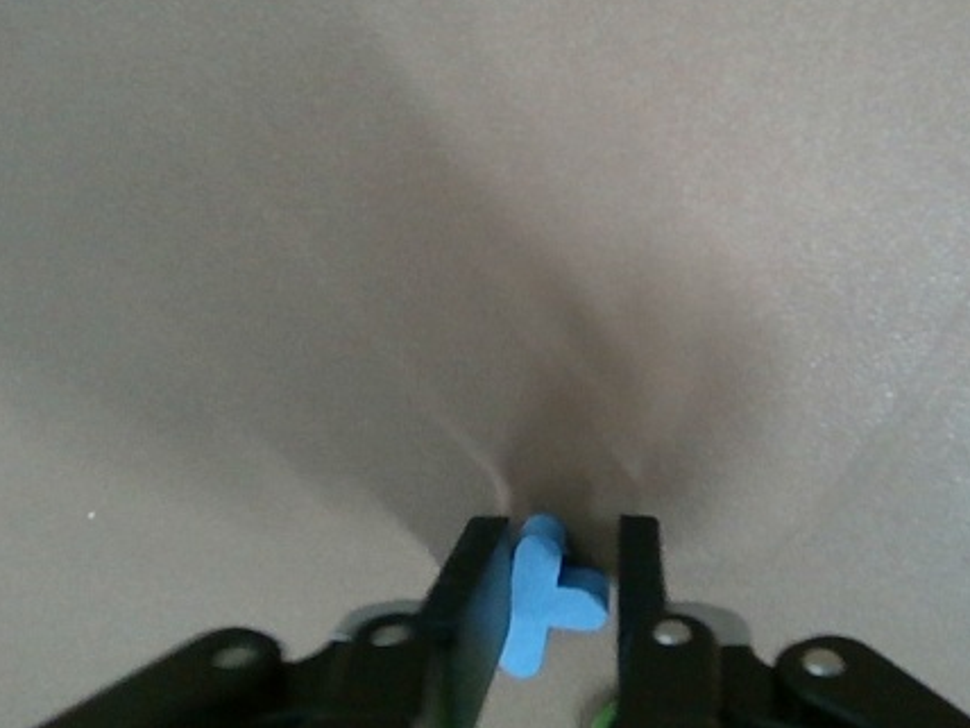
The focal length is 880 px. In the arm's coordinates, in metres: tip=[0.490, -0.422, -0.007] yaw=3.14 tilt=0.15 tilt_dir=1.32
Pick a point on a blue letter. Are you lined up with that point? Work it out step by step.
Blue letter: at (551, 595)
Where the gripper would land: (554, 600)
Error right in the image ~ 0.001 m
Error up in the image ~ 0.006 m
Image right, in the arm's axes = (cos(yaw), sin(yaw)) = (cos(3.14), sin(3.14)) = (-1.000, 0.002)
Image up, in the arm's axes = (-sin(yaw), cos(yaw)) = (-0.002, -1.000)
Move = error right * image right + error up * image up = 0.001 * (-1.000, 0.002) + 0.006 * (-0.002, -1.000) = (-0.001, -0.006) m
Goal = tip + move = (0.490, -0.422) + (-0.001, -0.006) = (0.489, -0.428) m
Distance to move = sqrt((-0.001)**2 + (-0.006)**2) = 0.006 m
Lined up (within 0.02 m)? 0.006 < 0.02, so yes
